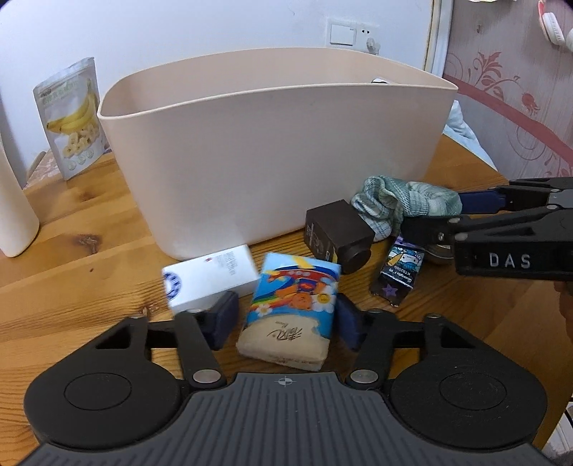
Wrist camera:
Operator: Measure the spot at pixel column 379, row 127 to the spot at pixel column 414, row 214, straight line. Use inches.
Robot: 2.4 inches
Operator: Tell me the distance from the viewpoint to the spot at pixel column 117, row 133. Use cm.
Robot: 10.2 centimetres
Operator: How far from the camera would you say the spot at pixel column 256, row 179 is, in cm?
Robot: 14.7 centimetres
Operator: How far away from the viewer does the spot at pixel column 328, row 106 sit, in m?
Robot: 0.129 metres
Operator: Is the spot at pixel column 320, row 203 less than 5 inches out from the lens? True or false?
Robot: False
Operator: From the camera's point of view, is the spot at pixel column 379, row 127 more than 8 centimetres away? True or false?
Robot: True
